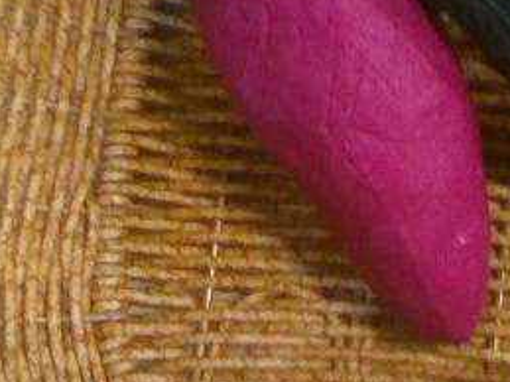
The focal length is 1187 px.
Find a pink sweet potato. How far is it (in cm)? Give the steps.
Pixel: (341, 71)
Opposite edges: (267, 145), (430, 22)
Span in the image = √((430 − 267)² + (145 − 22)²) = 204 px
Actual span ≈ 3.7 cm
Distance = focal length × actual span / span in the image = 1187 × 3.7 / 204 = 21.5 cm
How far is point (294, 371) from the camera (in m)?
0.255
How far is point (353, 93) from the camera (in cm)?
20.9
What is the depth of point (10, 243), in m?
0.246
